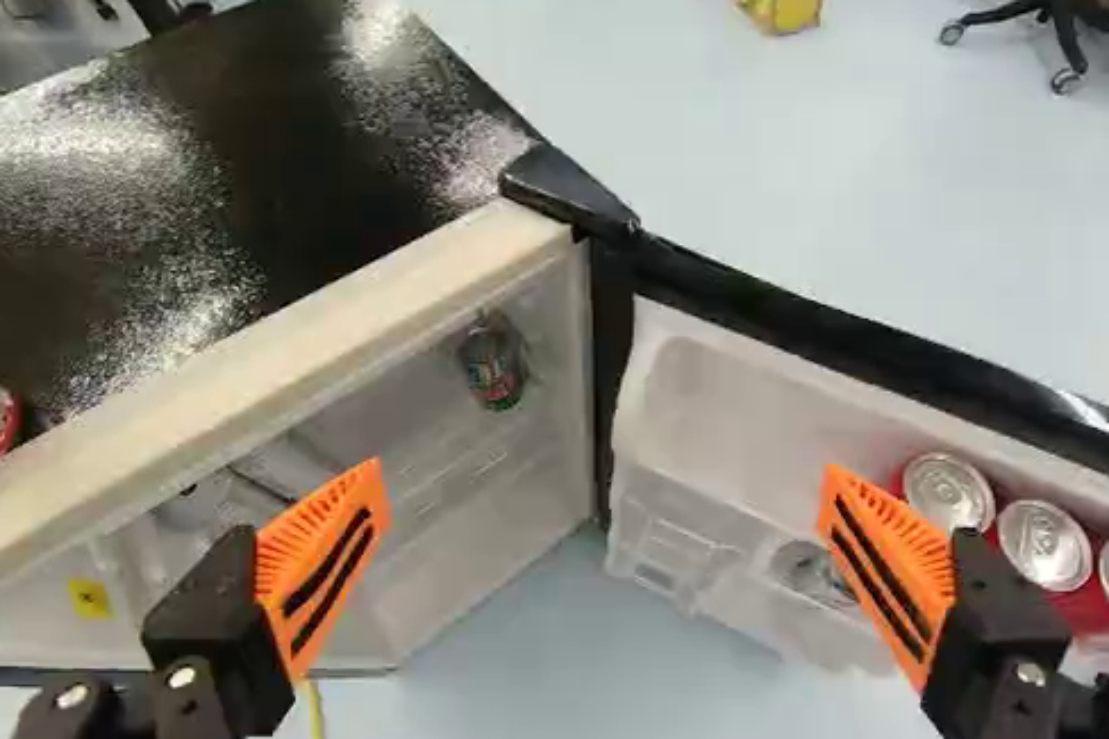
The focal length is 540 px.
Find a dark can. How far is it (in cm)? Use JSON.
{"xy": [494, 358], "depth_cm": 61.8}
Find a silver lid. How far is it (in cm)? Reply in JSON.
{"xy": [1048, 546], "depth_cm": 31.7}
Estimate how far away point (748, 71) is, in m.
1.760
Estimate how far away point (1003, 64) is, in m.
1.787
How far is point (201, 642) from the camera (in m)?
0.106
